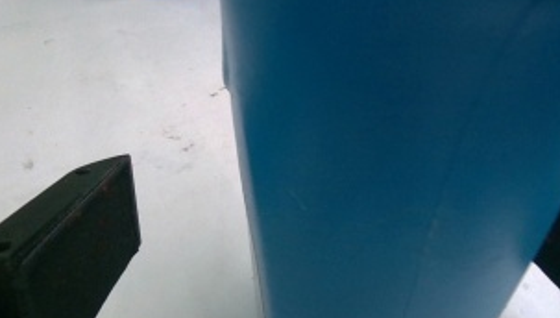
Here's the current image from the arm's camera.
the surface at x=34, y=159 camera range: 231 mm.
measured distance the surface at x=146, y=315 to the surface at x=141, y=17: 277 mm.
the surface at x=146, y=315 camera range: 167 mm.
the surface at x=213, y=150 distance from lens: 234 mm.
